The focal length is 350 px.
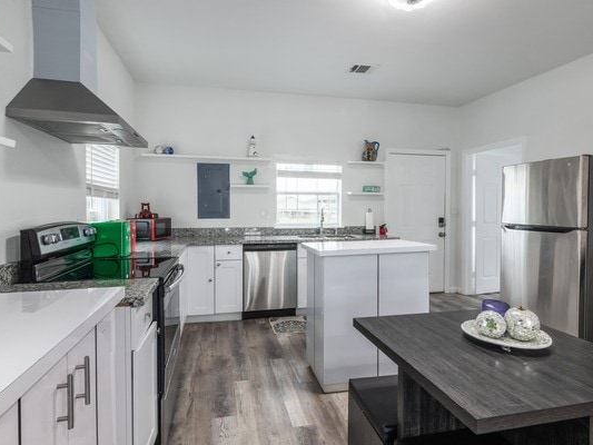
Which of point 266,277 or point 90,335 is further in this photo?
point 266,277

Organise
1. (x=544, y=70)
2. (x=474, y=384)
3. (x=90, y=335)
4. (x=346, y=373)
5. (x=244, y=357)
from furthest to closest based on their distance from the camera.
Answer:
1. (x=544, y=70)
2. (x=244, y=357)
3. (x=346, y=373)
4. (x=90, y=335)
5. (x=474, y=384)

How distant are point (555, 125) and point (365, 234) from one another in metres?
2.45

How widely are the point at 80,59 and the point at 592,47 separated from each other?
420 centimetres

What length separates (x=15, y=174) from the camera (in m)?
1.79

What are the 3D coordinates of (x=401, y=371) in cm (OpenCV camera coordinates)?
(37, 53, 123)

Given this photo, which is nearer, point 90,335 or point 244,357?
point 90,335

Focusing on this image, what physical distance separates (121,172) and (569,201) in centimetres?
409

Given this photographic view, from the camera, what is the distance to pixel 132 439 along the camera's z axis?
146cm

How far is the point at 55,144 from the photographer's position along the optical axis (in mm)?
2218

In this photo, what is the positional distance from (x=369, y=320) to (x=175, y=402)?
61.5 inches

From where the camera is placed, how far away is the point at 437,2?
2.51 meters

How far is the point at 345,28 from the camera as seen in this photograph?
2906 millimetres

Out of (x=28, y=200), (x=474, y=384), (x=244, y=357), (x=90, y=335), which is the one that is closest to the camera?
(x=474, y=384)

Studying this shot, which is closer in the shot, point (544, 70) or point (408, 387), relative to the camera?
point (408, 387)

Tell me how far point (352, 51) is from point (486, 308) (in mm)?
2818

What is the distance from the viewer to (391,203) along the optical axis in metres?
4.96

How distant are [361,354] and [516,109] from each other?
3.60 m

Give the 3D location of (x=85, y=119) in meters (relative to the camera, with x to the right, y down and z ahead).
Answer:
(-1.05, -0.51, 1.76)

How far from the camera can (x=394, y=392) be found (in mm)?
1507

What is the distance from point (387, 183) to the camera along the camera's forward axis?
4.93 metres

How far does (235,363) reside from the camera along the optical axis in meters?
2.91

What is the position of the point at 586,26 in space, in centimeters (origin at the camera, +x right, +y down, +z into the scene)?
(239, -161, 281)
